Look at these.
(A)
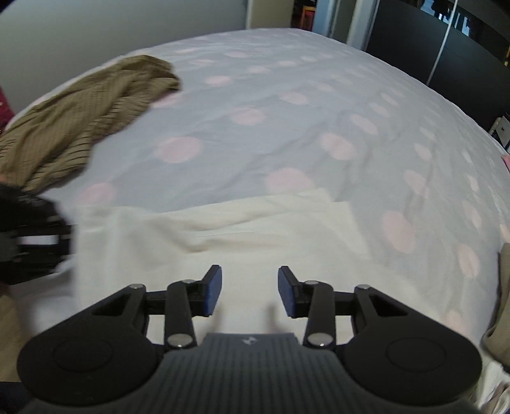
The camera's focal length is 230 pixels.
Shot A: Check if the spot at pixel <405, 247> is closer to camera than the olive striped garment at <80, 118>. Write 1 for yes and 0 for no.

1

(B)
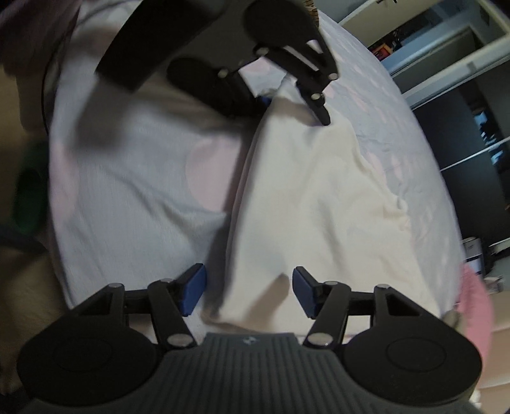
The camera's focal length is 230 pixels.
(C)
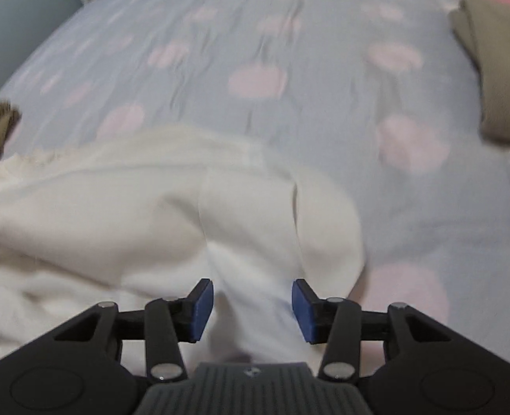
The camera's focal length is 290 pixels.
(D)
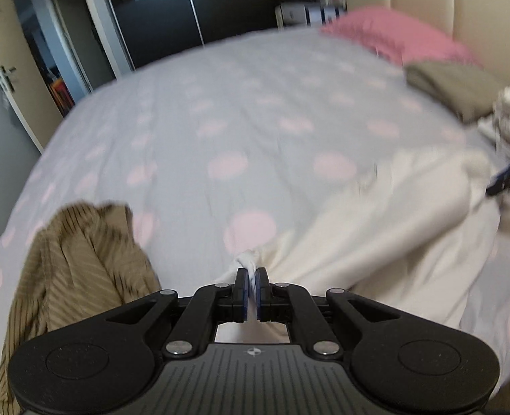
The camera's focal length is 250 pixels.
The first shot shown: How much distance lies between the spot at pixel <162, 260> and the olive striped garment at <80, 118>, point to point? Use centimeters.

35.4 centimeters.

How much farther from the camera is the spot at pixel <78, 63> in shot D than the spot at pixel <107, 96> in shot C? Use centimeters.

192.8 centimeters.

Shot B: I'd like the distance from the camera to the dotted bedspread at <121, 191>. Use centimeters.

14.1 centimeters.

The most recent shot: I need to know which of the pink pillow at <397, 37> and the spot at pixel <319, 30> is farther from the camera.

The spot at pixel <319, 30>.

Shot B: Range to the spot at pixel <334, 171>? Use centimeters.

24.9 centimeters.

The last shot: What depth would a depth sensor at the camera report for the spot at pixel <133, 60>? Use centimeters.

185.7 centimeters.

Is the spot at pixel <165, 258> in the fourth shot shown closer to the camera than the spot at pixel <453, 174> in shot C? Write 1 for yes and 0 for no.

0

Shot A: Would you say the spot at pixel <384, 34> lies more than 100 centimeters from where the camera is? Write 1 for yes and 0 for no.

1

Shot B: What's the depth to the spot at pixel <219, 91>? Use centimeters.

18.7 centimeters.

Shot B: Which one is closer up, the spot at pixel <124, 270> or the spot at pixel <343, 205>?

The spot at pixel <124, 270>.

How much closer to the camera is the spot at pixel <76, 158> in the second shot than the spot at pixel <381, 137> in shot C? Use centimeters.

11.8 centimeters.

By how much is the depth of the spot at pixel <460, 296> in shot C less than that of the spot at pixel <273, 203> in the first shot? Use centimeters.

14.6 centimeters.

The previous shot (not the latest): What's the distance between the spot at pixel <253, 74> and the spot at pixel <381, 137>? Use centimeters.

16.7 centimeters.

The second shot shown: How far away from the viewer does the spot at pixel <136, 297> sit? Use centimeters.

8.5 centimeters.

